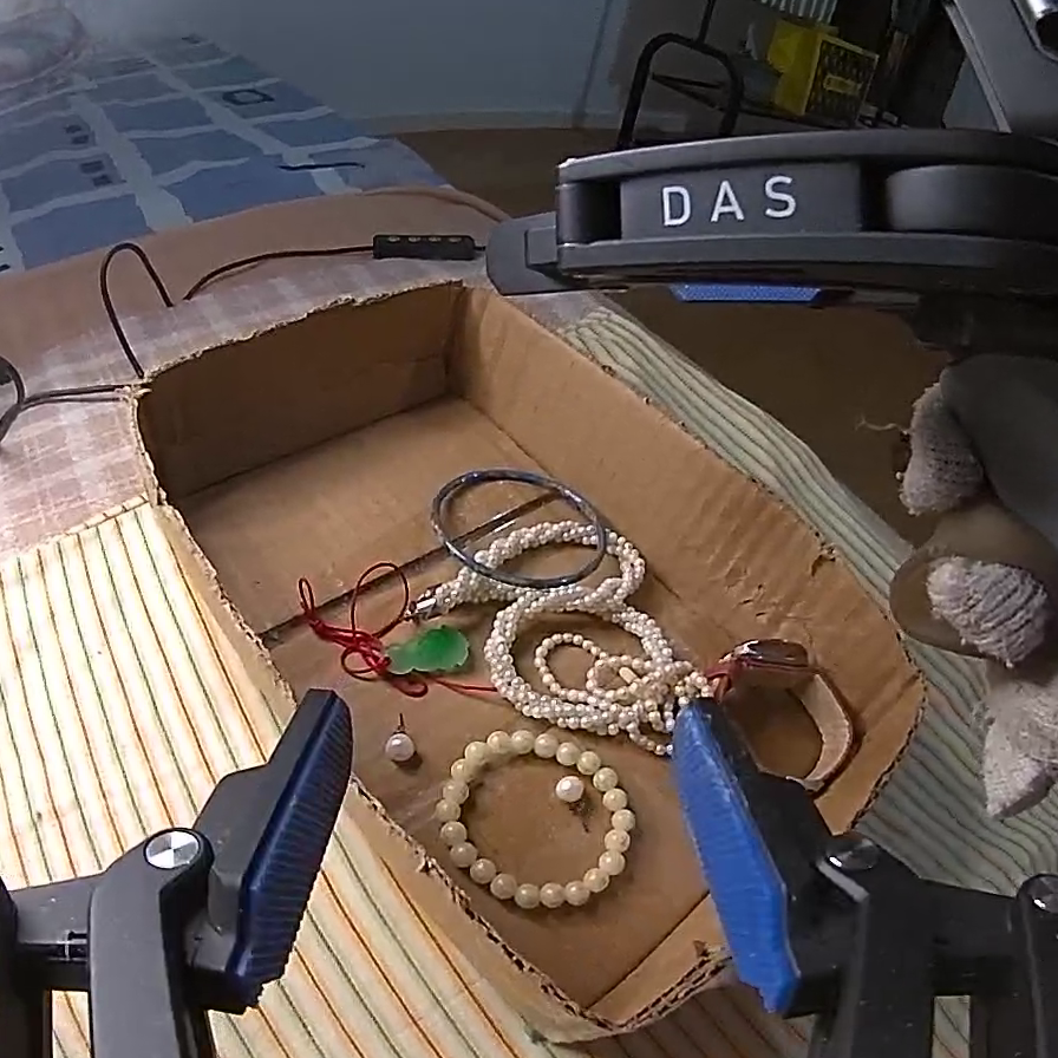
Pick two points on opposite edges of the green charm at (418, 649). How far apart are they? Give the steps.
Actual size: about 2.7 cm
Endpoints: (390, 651), (469, 648)
Size in pixels = sqrt((469 - 390)^2 + (651 - 648)^2) = 79 px
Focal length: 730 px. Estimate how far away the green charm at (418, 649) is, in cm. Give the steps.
Depth = focal length * actual size / size in pixels = 730 * 2.7 / 79 = 24.9 cm
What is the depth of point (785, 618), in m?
0.26
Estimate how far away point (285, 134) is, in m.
0.67
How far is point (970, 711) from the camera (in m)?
0.27
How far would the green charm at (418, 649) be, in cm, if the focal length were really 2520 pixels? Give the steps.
Depth = focal length * actual size / size in pixels = 2520 * 2.7 / 79 = 86.1 cm
